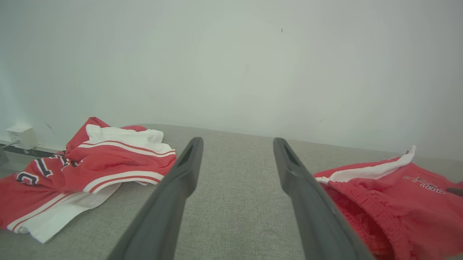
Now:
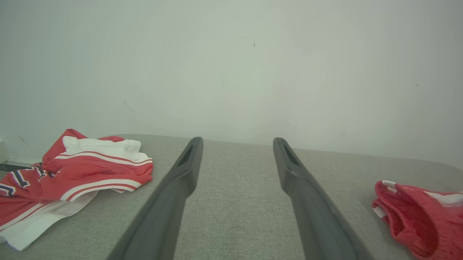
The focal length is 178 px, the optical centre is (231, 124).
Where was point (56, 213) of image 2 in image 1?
[78, 204]
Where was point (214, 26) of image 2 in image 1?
[239, 10]
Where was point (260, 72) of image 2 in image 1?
[287, 60]
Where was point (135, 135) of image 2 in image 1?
[158, 125]
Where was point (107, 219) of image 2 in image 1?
[130, 212]
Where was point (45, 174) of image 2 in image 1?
[68, 163]
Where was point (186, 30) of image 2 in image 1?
[209, 15]
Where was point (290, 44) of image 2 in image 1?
[322, 29]
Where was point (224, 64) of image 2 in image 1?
[248, 51]
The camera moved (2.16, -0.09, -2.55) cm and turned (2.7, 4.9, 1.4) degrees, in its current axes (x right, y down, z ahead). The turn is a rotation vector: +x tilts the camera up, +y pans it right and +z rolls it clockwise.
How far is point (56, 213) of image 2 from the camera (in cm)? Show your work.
In image 1: (78, 204)
Lens distortion: too large to triangulate
Depth ≈ 20.9 cm
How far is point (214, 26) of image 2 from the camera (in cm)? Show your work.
In image 1: (239, 10)
Lens distortion: small
With the camera's turn undone = (239, 10) rotated by (-2.7, -4.9, -1.4) degrees = (221, 21)
Shift in x = 221 − 214 = 7 px, too small to triangulate
Depth ≈ 50.7 cm
